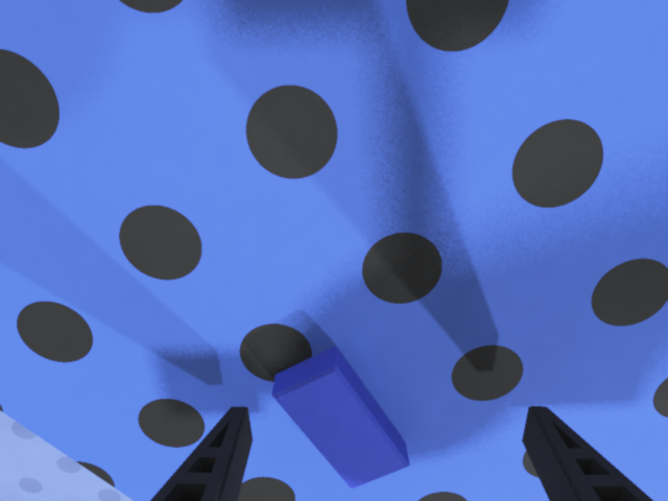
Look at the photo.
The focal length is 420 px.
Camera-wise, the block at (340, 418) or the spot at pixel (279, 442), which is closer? The block at (340, 418) is closest.
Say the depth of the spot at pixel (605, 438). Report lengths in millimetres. Depth: 156 millimetres.
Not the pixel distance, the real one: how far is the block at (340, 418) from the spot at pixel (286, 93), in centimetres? Around 9.9 centimetres, point to point.
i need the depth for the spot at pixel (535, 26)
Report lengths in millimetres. Somewhere near 100 millimetres.
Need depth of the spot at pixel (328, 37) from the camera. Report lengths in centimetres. That's 10.1 centimetres.
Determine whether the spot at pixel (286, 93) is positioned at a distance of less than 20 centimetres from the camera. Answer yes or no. Yes.
